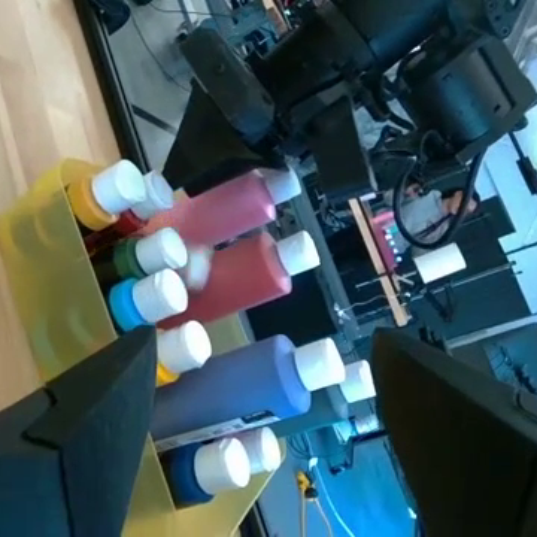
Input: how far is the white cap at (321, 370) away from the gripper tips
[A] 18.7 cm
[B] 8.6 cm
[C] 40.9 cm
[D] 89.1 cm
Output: A
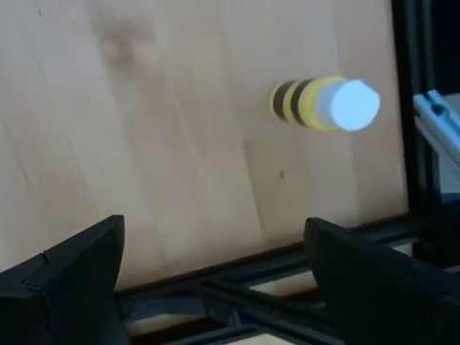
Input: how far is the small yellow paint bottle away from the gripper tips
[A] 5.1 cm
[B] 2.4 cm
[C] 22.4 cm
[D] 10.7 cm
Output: D
